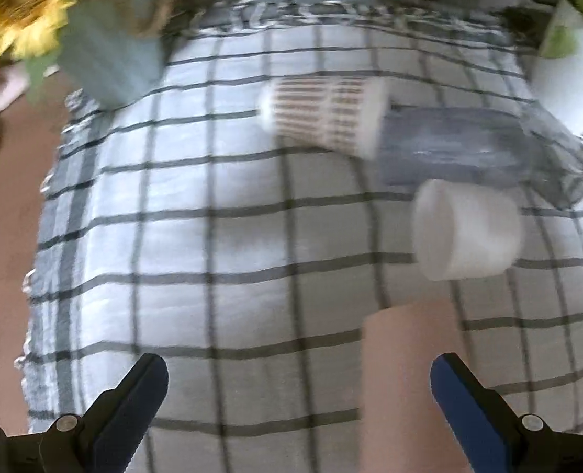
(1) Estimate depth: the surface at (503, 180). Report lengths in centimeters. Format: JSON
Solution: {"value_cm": 21.8}
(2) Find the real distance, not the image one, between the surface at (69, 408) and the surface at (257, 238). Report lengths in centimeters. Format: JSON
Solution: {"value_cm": 20.6}
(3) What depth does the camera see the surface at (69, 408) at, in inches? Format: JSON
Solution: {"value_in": 7.2}
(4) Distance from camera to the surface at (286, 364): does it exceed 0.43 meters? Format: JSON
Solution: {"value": false}
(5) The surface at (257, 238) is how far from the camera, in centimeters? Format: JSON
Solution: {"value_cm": 23.5}
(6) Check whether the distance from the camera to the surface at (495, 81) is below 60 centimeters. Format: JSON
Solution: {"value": true}
